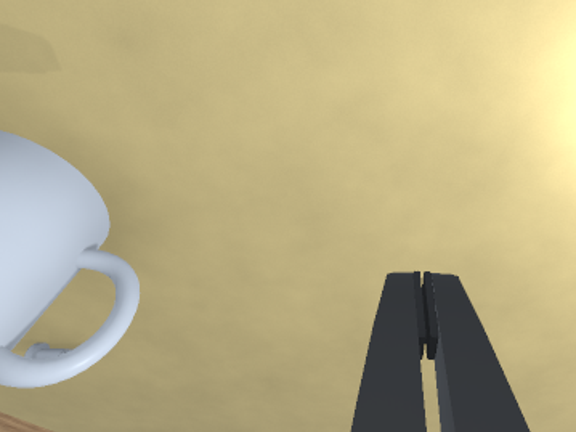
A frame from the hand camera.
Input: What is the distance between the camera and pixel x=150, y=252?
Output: about 9.6 inches
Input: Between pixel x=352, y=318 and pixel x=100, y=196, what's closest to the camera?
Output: pixel x=100, y=196
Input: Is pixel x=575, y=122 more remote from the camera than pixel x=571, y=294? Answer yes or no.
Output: no
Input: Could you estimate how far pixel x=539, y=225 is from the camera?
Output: about 6.9 inches
